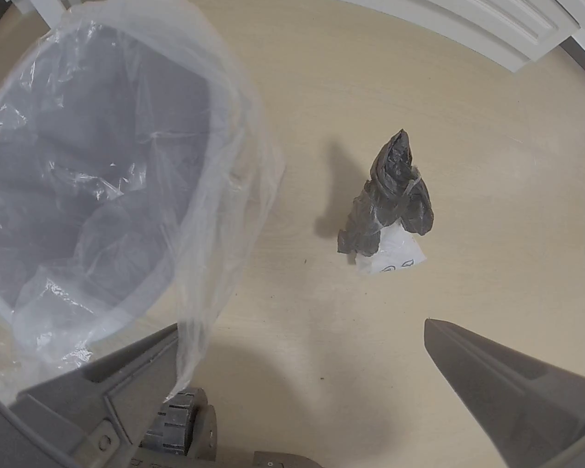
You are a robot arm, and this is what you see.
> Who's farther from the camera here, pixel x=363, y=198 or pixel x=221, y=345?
It would be pixel x=221, y=345.
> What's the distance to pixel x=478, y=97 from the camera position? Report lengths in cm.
It's about 41.3 centimetres away.
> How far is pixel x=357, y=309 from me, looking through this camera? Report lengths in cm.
The camera is 35.6 centimetres from pixel x=357, y=309.
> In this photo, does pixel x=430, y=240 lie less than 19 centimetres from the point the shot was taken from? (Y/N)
N
